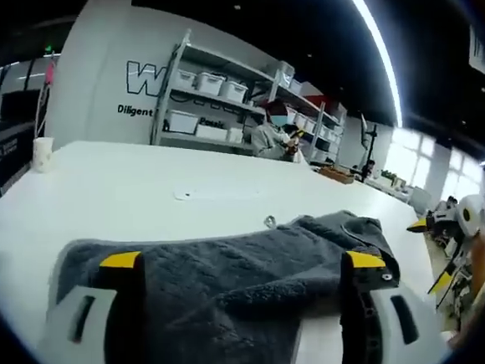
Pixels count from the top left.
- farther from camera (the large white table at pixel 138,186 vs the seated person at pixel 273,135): seated person
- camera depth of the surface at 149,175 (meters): 0.44
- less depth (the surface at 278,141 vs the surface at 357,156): surface at 278,141
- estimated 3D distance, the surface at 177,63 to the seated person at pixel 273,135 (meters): 1.34
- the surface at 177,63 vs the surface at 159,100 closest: surface at 177,63
